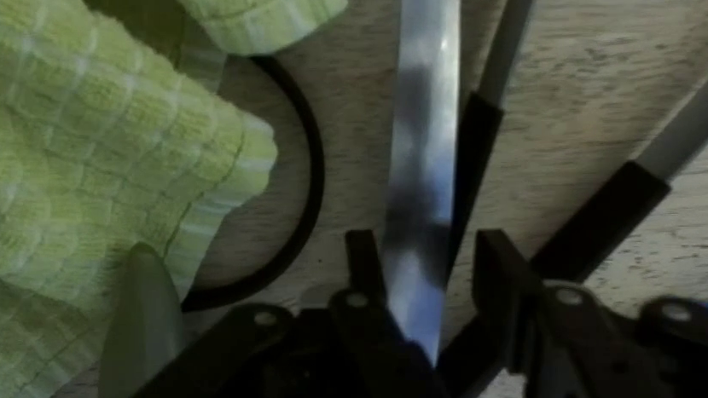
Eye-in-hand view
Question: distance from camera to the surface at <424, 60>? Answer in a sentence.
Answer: The surface at <424, 60> sits 16.2 centimeters from the camera.

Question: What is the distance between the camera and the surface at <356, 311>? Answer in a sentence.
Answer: The surface at <356, 311> lies at roughly 12.3 centimeters from the camera.

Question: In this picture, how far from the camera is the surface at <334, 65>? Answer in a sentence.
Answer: The z-distance from the camera to the surface at <334, 65> is 17.0 centimeters.

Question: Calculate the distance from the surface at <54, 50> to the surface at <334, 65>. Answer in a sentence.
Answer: A string stretched from the surface at <54, 50> to the surface at <334, 65> would measure 7.5 centimeters.

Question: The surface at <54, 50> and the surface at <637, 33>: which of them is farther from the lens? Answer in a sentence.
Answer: Of the two, the surface at <54, 50> and the surface at <637, 33>, the farther is the surface at <637, 33>.

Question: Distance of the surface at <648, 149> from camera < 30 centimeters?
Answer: yep

